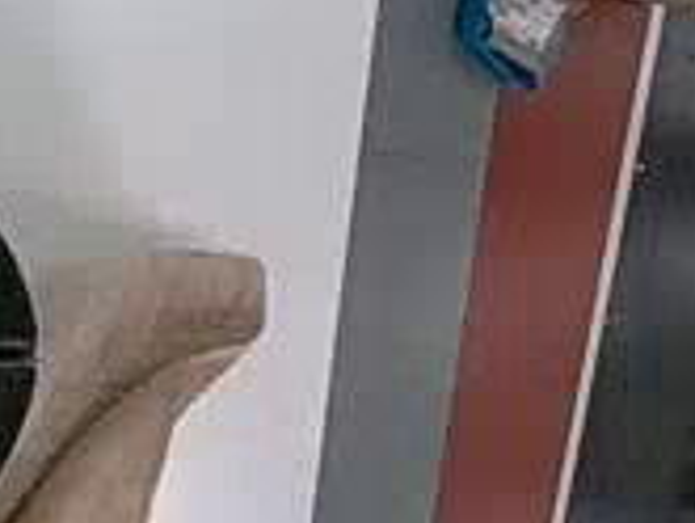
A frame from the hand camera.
Quick one: depth of pixel x=596, y=297? Tell me briefly. Roughly 9.8 feet.
Quick one: depth of pixel x=461, y=432? Tell me briefly. Roughly 8.0 feet.
Quick one: depth of pixel x=166, y=280? Tell me briefly. Roughly 1.4 feet.
Quick one: depth of pixel x=280, y=516? Tell me briefly. Roughly 1.8 feet.
